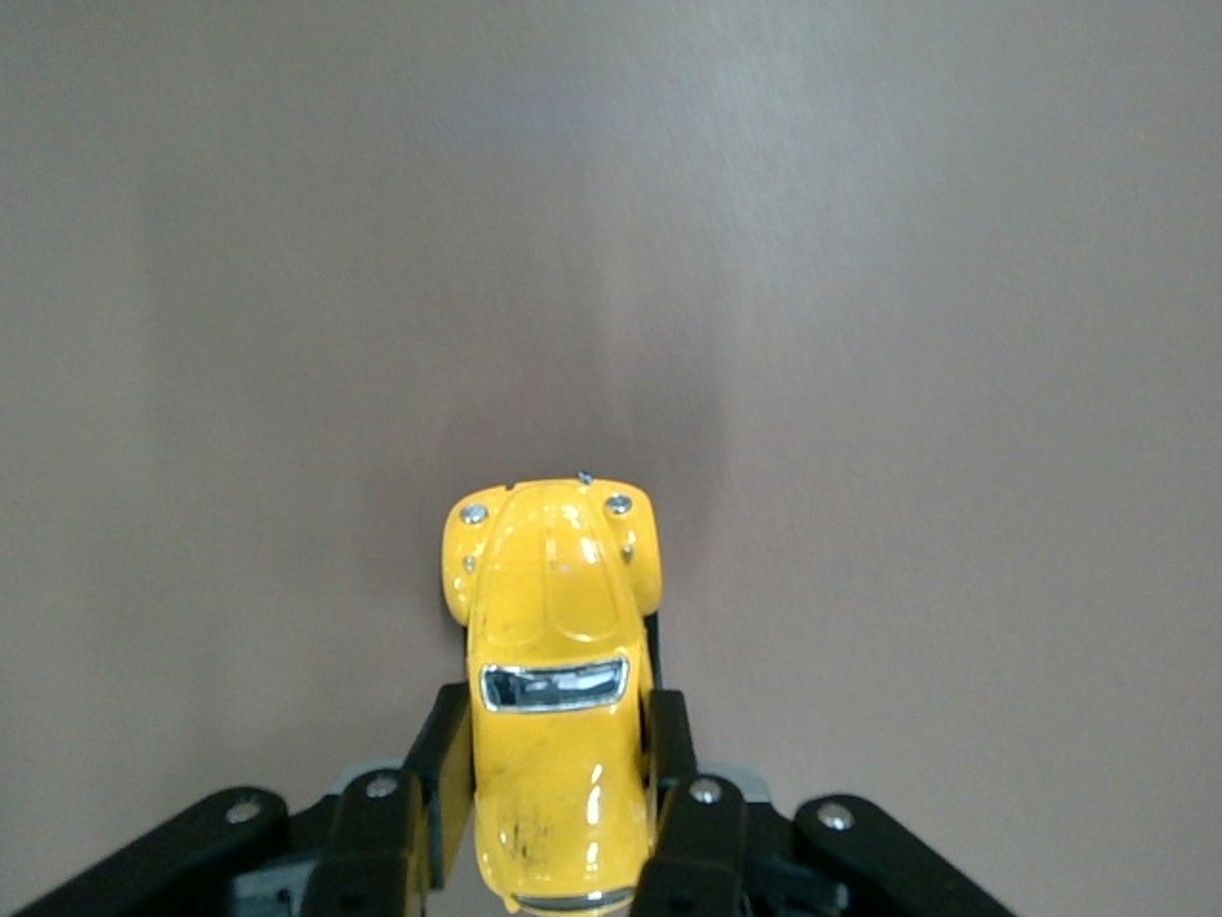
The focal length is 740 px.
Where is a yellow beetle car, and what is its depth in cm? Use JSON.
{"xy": [550, 660], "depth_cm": 14.2}
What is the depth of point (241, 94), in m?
0.173
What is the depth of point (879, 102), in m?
0.176
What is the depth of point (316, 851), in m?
0.109
